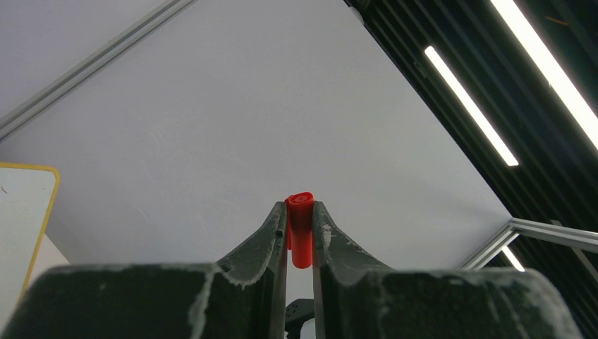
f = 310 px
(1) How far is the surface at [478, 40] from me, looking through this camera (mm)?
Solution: From the viewpoint of this photo, the surface at [478, 40] is 2094 mm away.
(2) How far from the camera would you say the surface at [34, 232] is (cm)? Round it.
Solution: The range from the camera to the surface at [34, 232] is 42 cm.
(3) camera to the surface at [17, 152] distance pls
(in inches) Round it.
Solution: The surface at [17, 152] lies at roughly 29 in from the camera.
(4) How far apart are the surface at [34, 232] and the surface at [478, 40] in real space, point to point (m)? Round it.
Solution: The straight-line distance between the surface at [34, 232] and the surface at [478, 40] is 2.51 m.
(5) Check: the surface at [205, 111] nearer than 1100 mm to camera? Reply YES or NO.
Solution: YES
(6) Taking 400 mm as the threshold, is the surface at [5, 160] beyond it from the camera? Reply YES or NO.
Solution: YES
